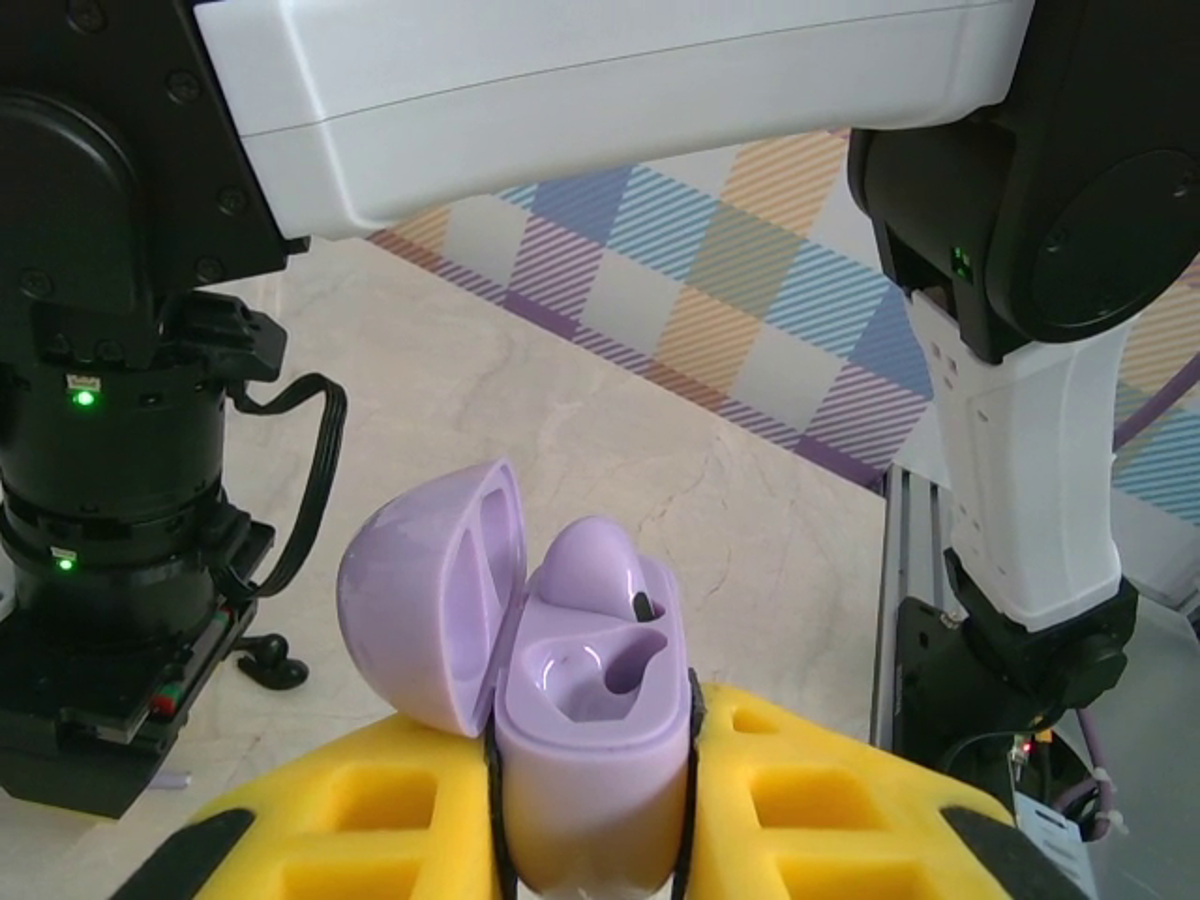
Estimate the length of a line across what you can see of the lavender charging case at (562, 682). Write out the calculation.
True size ≈ 4.4 cm
Edge pixels: (412, 491), (682, 835)
Apparent size = sqrt((682 - 412)^2 + (835 - 491)^2) = 437 px
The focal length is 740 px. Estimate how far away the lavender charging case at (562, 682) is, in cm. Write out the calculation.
Distance from the camera = focal length * true size / apparent size = 740 * 4.4 / 437 = 7.5 cm
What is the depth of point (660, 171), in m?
0.70
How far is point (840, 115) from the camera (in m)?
0.18
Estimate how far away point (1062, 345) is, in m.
0.24
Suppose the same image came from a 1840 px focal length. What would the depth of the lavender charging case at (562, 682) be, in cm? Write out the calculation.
Distance from the camera = focal length * true size / apparent size = 1840 * 4.4 / 437 = 18.5 cm
